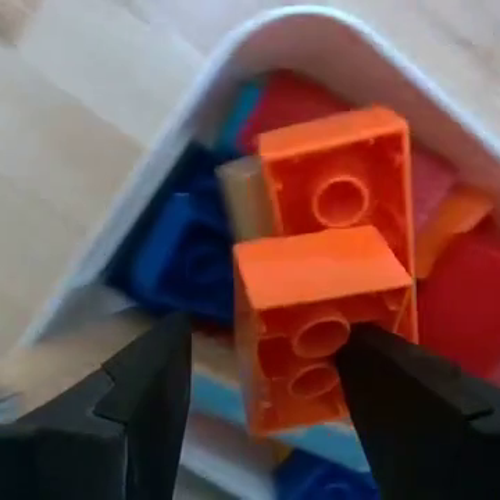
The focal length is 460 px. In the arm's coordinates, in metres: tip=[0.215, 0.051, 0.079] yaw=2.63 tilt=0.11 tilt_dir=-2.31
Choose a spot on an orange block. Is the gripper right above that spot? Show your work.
Orange block: at (313, 327)
Where the gripper would land: (268, 329)
Offset right in the picture ≈ 0.007 m
Offset up in the picture ≈ 0.008 m
Picture right, in the arm's axes = (cos(yaw), sin(yaw)) = (cos(2.63), sin(2.63)) = (-0.872, 0.490)
Picture up, in the arm's axes = (-sin(yaw), cos(yaw)) = (-0.490, -0.872)
Move = offset right × picture right + offset up × picture up = 0.007 × (-0.872, 0.490) + 0.008 × (-0.490, -0.872) = (-0.010, -0.004) m
Goal = tip + move = (0.215, 0.051) + (-0.010, -0.004) = (0.205, 0.047) m
Distance to move = √((-0.010)² + (-0.004)²) = 0.011 m
Lined up (within 0.02 m)? 0.011 < 0.02, so yes
